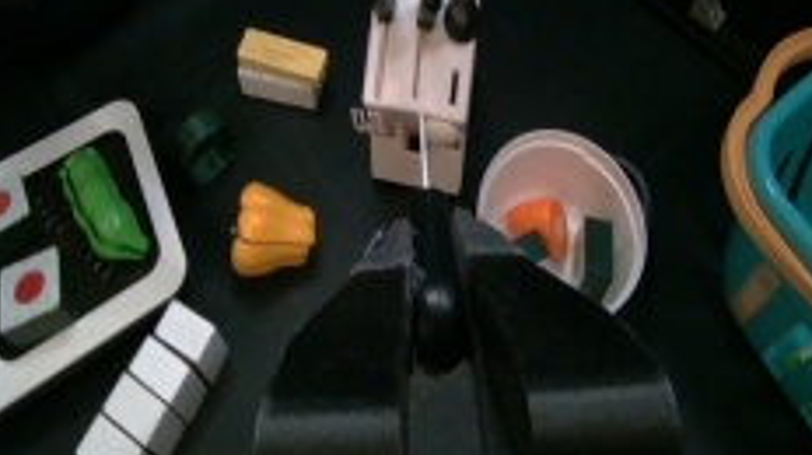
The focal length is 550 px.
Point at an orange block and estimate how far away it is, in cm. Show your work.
Position in the image: (281, 68)
Endpoints: (235, 58), (323, 80)
Apparent size = √((323 - 235)² + (80 - 58)²) = 91 px
Actual size ≈ 7.8 cm
Distance = focal length · actual size / apparent size = 550 · 7.8 / 91 = 47.1 cm
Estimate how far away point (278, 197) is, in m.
0.401
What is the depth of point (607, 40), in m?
0.527
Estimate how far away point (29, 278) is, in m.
0.356
